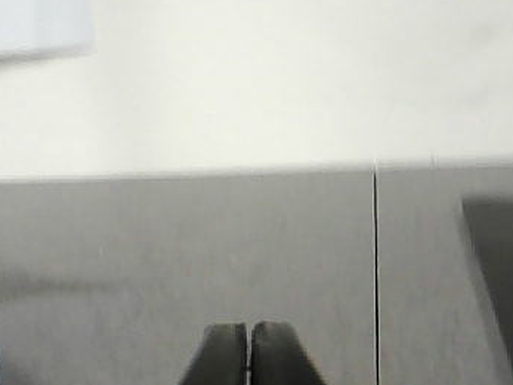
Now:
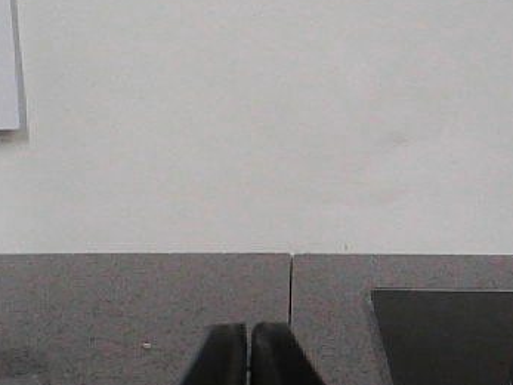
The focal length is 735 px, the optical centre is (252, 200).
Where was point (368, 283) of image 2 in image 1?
[457, 193]
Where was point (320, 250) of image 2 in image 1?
[403, 161]
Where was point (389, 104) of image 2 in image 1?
[476, 1]
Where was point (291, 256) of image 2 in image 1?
[375, 169]
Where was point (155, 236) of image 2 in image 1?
[233, 153]
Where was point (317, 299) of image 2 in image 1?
[403, 211]
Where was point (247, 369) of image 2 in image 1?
on the gripper
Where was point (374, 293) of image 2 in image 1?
[464, 203]
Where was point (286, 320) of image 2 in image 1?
[371, 233]
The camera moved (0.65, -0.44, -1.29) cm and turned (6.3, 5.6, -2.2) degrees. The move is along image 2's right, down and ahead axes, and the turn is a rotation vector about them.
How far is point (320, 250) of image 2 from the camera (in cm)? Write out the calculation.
Match in image 1: (403, 161)
Lens distortion: small
With the camera's turn undone = (403, 161) rotated by (-6.3, -5.6, 2.2) degrees = (329, 246)
Shift in x = 329 - 320 = 9 px, too small to triangulate
Depth ≈ 67.2 cm
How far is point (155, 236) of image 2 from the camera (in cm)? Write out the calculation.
Match in image 1: (233, 153)
Lens distortion: small
With the camera's turn undone = (233, 153) rotated by (-6.3, -5.6, 2.2) degrees = (161, 232)
Shift in x = 161 - 155 = 6 px, too small to triangulate
Depth ≈ 67.4 cm
